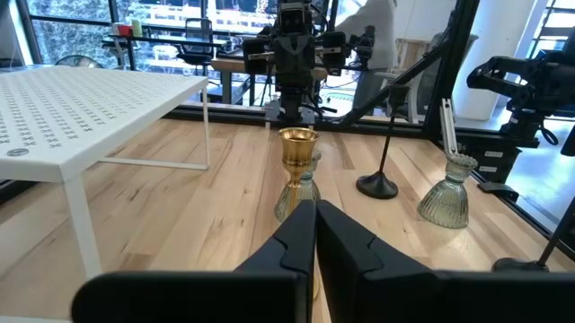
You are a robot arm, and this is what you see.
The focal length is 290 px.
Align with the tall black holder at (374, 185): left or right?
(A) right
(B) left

(A)

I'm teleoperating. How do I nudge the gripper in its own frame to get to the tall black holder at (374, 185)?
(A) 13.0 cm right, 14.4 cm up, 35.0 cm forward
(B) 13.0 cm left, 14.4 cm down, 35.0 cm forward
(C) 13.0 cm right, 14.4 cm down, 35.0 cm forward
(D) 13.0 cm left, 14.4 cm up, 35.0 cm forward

(C)

